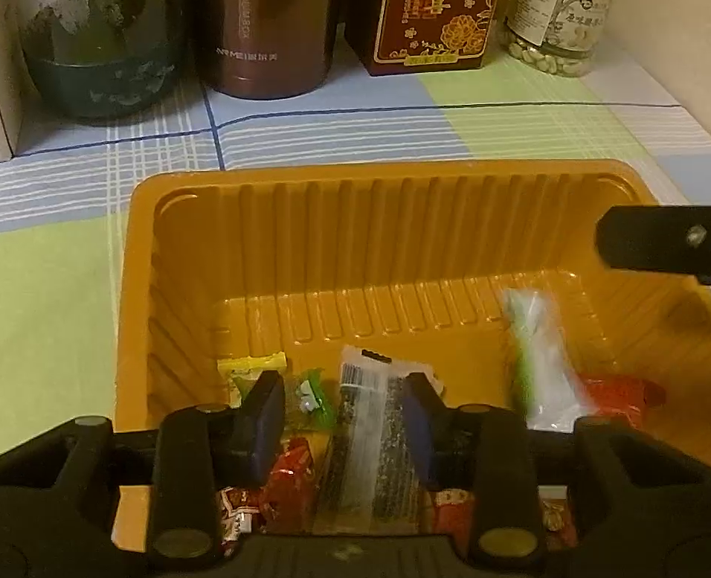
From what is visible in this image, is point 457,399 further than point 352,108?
No

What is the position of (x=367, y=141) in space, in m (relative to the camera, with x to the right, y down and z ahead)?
(0.008, -0.103, 0.379)

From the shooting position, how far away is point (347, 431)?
0.225m

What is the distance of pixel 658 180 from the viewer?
0.403 m

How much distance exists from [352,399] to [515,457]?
152 millimetres

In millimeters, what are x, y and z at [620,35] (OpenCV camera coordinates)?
(312, -290, 547)

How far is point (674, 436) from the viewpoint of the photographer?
24.8 cm

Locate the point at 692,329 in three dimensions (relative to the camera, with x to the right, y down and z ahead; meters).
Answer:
(0.170, 0.023, 0.243)

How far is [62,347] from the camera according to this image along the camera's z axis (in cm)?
25.2

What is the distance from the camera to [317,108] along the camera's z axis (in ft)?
1.288

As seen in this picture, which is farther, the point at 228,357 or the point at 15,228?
the point at 15,228

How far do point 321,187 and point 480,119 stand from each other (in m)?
0.212

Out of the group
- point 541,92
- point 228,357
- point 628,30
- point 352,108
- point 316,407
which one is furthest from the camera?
point 628,30

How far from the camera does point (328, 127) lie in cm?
38.2

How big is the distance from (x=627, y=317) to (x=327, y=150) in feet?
0.722

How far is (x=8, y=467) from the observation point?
74mm

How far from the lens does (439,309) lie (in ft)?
0.975

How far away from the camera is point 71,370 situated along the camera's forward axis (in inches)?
9.65

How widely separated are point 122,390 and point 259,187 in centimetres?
11.4

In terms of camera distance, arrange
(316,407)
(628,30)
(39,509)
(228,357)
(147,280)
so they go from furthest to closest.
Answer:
(628,30), (228,357), (316,407), (147,280), (39,509)

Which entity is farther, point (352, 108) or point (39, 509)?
point (352, 108)

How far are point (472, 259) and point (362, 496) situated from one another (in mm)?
149

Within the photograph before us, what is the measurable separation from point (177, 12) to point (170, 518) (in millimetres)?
357
